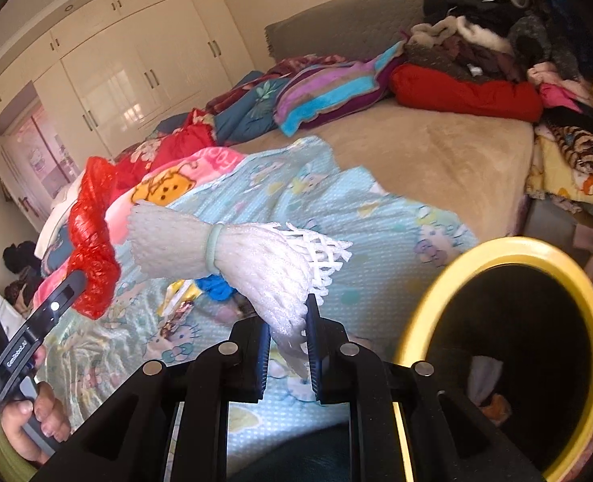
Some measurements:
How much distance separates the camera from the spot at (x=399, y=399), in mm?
61 mm
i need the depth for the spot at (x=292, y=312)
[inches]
3.7 in
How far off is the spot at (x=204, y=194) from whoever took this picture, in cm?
58.8 cm
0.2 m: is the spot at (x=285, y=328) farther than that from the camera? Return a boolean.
False
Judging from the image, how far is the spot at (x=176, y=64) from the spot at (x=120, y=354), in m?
2.931 m
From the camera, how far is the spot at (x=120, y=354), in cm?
29.7 cm
